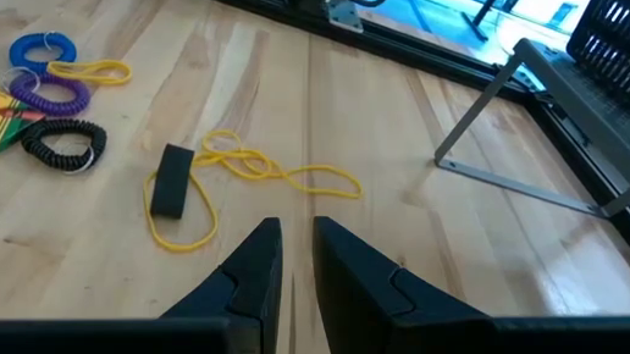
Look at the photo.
width of the small black block (cm)	2
the small black block depth (from camera) (cm)	25
